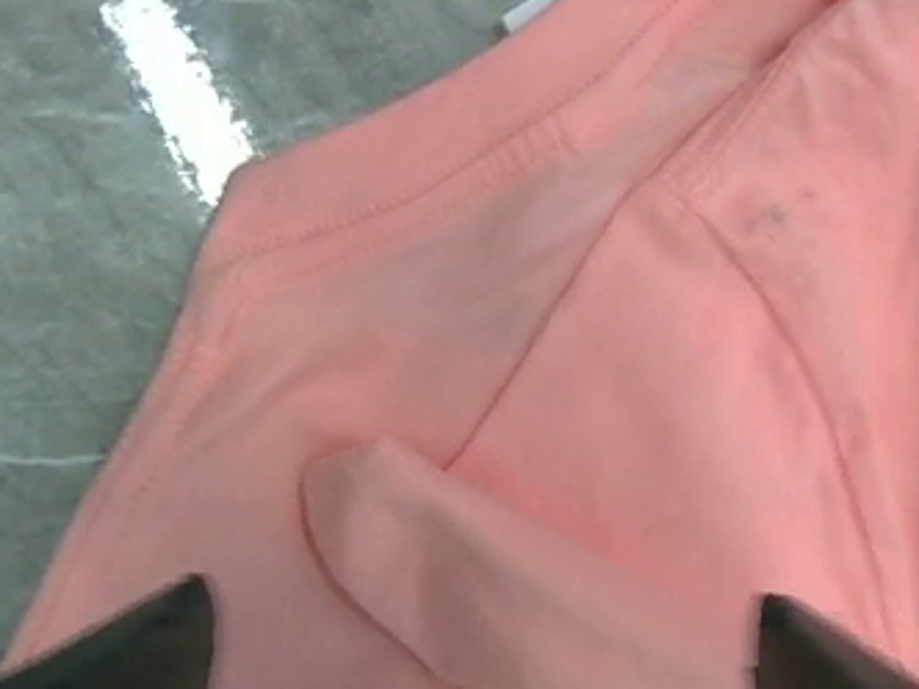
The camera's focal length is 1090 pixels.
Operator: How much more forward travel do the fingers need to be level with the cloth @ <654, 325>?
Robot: 12.3 centimeters
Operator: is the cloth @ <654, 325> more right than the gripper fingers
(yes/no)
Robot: yes
